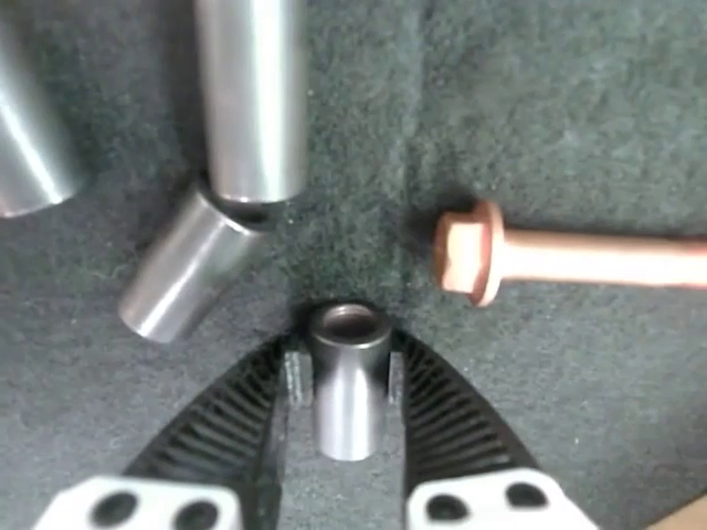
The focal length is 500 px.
- true distance the spot at (x=92, y=398) to the spot at (x=119, y=74): 98 mm
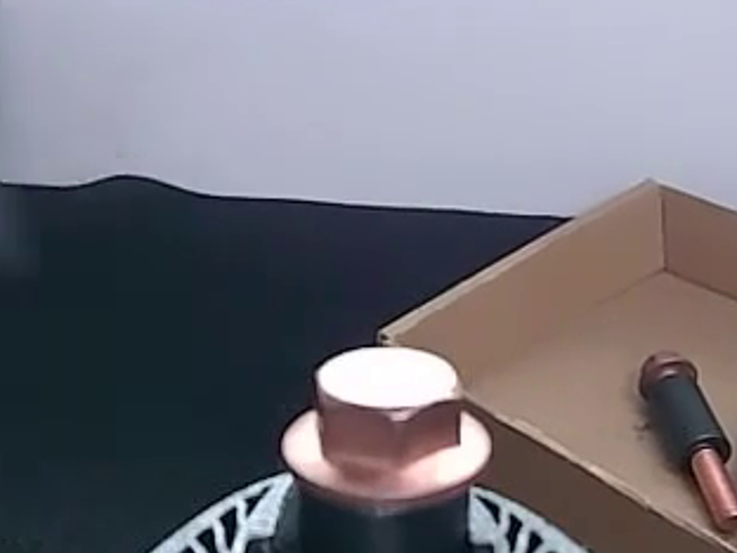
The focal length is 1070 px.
- true distance the spot at (x=421, y=263) to the spot at (x=218, y=410): 128 mm
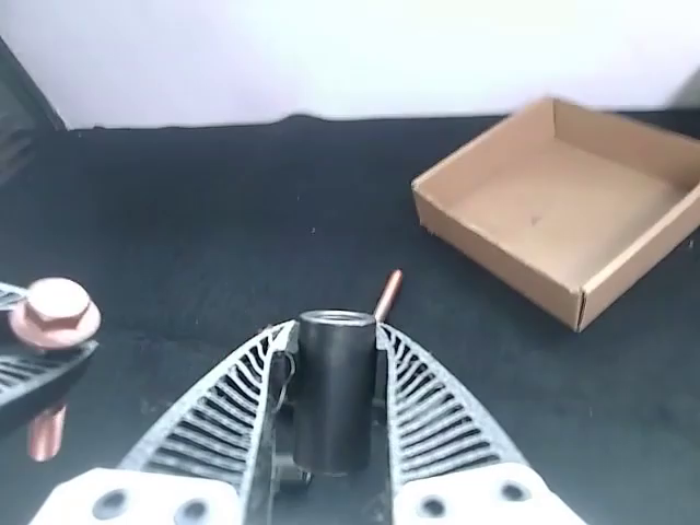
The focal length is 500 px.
- true distance the spot at (x=571, y=418) to the spot at (x=415, y=461): 229 mm
